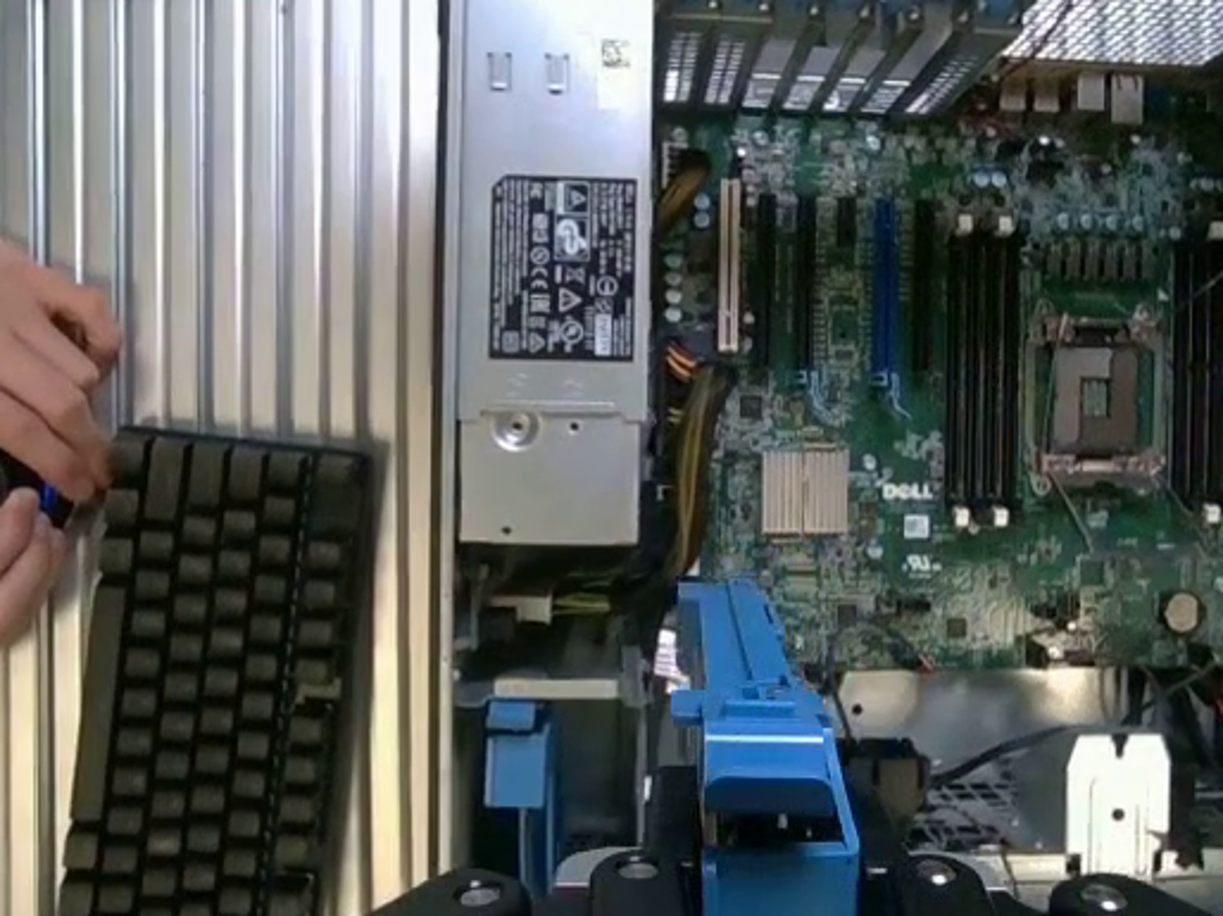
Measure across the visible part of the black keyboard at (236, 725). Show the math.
True span ~ 12.3 cm
Edges: (83, 707), (336, 737)
Span in the image = sqrt((336 - 83)**2 + (737 - 707)**2) = 255 px
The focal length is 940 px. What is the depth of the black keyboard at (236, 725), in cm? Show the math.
Distance from the camera = focal length * true span / span in the image = 940 * 12.3 / 255 = 45.3 cm
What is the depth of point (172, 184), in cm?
48.3
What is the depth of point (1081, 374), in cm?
49.4
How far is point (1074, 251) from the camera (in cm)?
49.4
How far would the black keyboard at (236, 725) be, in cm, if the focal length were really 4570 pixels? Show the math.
Distance from the camera = focal length * true span / span in the image = 4570 * 12.3 / 255 = 220.4 cm
